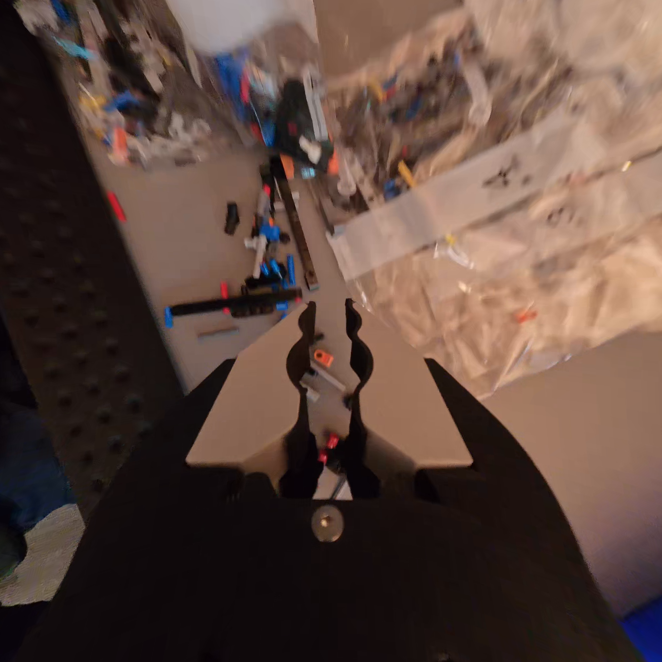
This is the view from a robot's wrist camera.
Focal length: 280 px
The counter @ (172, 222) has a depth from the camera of 22.2 cm.
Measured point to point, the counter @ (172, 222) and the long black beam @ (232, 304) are 8.7 cm apart.
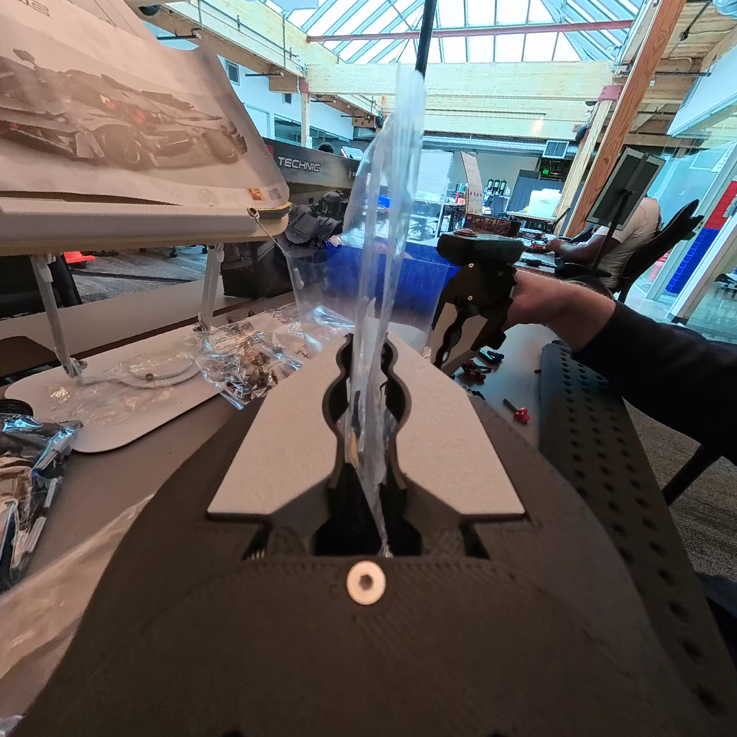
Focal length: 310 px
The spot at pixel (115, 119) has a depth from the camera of 25.5 cm.
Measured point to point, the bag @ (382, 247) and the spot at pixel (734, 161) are 579.1 cm apart.
